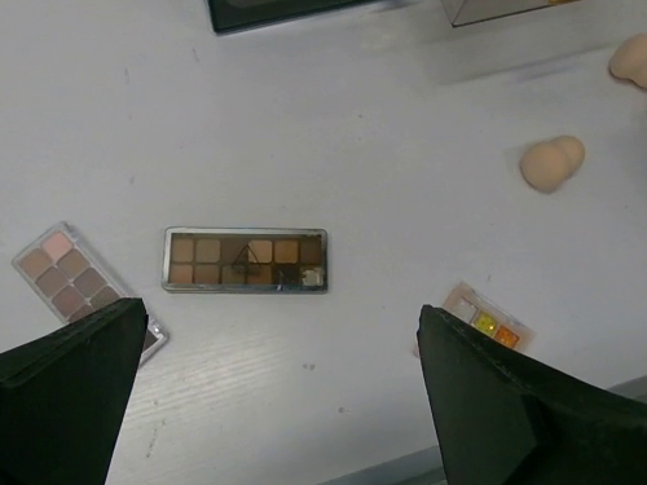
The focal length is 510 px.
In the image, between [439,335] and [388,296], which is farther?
[388,296]

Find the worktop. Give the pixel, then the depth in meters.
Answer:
(40, 97), 0.435 meters

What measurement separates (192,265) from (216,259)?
2.0 centimetres

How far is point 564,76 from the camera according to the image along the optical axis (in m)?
0.487

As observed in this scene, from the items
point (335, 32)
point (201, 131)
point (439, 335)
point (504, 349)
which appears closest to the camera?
point (504, 349)

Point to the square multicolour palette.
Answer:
(484, 320)

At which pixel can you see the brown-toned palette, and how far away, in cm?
(246,260), 40.1 cm

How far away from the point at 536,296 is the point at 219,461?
0.281 m

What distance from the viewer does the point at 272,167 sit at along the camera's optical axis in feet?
1.423

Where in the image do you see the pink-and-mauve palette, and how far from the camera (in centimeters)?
(79,281), 38.6 centimeters

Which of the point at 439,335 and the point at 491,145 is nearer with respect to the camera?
the point at 439,335

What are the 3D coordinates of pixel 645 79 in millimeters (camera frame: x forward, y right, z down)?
(477, 292, -148)

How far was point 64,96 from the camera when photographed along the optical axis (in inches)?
17.21

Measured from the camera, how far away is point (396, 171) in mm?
443

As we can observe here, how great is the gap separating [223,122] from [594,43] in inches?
14.30

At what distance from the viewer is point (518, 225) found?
0.438 meters

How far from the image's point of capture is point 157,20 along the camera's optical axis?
46.9cm

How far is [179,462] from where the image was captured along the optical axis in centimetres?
35.9

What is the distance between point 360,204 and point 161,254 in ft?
0.553

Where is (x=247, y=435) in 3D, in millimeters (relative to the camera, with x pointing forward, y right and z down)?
(369, -56, 143)

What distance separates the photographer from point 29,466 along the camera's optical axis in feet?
0.276
